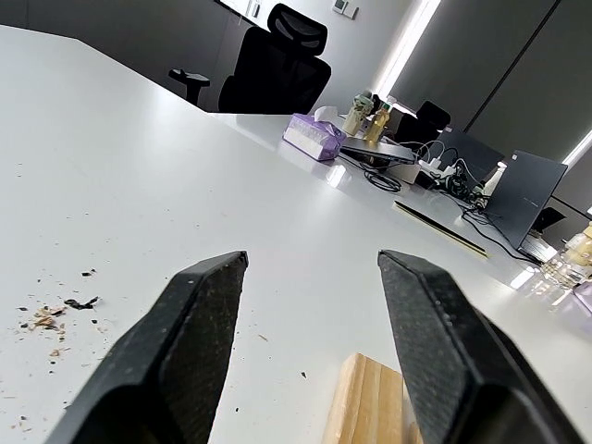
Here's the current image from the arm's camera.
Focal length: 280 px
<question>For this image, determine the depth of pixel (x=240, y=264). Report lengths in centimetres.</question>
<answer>~10.0 cm</answer>
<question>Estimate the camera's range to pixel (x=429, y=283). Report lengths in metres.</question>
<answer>~0.067 m</answer>
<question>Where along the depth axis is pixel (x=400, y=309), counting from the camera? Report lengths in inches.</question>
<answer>~3.2 in</answer>
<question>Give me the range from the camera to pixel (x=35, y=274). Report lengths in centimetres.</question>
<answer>~14.1 cm</answer>
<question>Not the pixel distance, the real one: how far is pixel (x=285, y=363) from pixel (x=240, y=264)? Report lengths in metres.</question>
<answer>~0.090 m</answer>
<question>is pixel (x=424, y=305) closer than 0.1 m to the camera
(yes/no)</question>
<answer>yes</answer>
